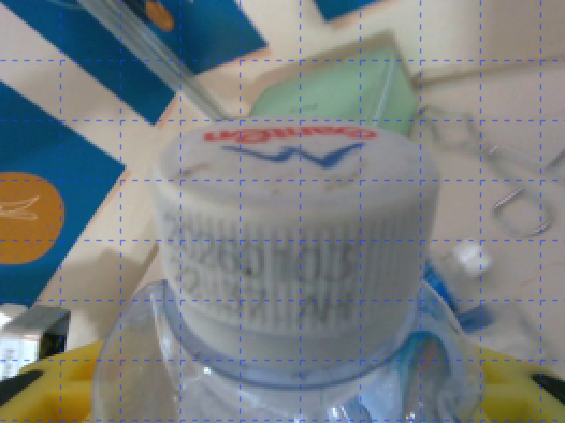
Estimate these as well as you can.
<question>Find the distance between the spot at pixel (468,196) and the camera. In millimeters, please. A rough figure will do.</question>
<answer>About 367 mm</answer>
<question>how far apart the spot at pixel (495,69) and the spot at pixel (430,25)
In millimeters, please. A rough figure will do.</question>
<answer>About 104 mm</answer>
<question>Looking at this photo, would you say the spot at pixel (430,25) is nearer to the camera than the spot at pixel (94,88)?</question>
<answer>Yes</answer>
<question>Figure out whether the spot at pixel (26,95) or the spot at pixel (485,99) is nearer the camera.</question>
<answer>The spot at pixel (485,99)</answer>
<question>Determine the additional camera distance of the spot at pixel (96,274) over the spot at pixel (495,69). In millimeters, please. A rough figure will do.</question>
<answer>About 242 mm</answer>
